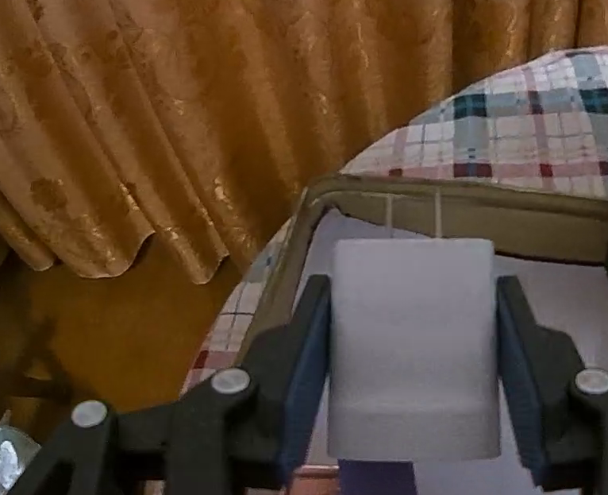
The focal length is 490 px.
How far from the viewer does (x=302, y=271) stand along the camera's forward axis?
0.207 metres

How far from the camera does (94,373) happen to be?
0.927 m

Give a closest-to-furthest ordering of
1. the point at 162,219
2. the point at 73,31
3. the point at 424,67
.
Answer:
the point at 424,67 < the point at 73,31 < the point at 162,219

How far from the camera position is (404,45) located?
1.614 ft

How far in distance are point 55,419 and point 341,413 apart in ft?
3.307

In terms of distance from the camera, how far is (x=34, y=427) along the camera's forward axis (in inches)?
34.64

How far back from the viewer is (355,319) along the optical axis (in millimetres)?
109

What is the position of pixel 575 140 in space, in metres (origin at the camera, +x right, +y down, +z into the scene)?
(0.149, -0.057, 0.234)

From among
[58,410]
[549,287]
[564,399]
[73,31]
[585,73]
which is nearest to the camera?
[564,399]

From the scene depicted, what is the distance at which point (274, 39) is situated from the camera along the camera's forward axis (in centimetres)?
56.9

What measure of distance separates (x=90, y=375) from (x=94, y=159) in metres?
0.438

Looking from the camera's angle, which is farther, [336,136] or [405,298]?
[336,136]

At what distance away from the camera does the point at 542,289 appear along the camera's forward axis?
0.191 meters

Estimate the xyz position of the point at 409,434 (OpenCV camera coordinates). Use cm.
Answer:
(2.1, 4.2, 10.2)

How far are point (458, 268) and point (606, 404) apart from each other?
4.7cm

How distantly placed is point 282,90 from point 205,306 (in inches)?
18.87

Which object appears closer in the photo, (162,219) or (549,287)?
(549,287)

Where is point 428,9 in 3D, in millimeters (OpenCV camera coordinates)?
(117, -235, 428)

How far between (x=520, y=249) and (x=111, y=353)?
3.029 ft

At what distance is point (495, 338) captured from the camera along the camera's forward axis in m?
0.102

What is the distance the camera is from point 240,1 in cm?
53.8

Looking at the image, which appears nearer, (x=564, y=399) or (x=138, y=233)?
(x=564, y=399)

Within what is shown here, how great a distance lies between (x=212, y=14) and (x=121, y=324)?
0.672 meters
